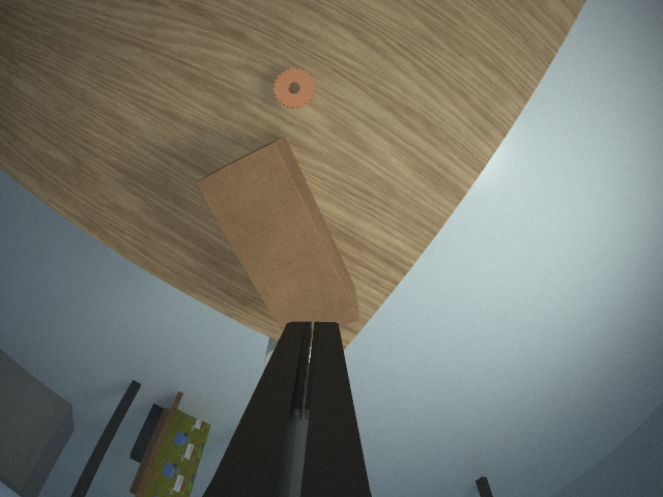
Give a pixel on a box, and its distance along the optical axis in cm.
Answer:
(281, 237), 34.4 cm

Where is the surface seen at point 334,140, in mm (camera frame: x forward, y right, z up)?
(380, 3, 131)

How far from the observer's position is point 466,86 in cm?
35.0

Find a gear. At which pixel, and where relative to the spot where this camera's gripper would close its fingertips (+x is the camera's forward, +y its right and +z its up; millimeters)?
(290, 80), offset (229, -41, 220)

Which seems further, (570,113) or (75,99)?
(570,113)

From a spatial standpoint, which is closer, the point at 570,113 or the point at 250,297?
the point at 250,297

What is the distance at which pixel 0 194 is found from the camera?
107.5 cm

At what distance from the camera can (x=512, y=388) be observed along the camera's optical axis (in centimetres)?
158.8

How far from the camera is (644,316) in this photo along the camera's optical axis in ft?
4.702

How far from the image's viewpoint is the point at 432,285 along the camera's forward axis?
50.60 inches

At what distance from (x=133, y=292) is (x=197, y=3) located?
4.414 feet

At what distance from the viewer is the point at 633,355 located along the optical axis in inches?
62.39

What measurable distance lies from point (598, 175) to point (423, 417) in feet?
5.136

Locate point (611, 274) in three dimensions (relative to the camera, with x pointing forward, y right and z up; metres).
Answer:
(1.289, 1.507, -0.142)

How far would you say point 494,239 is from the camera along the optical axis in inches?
47.43

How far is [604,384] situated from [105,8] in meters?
3.067

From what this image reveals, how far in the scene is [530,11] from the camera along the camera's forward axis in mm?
299

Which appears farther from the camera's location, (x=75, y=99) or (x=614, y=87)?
(x=614, y=87)

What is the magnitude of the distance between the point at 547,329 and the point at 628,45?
1.491 m
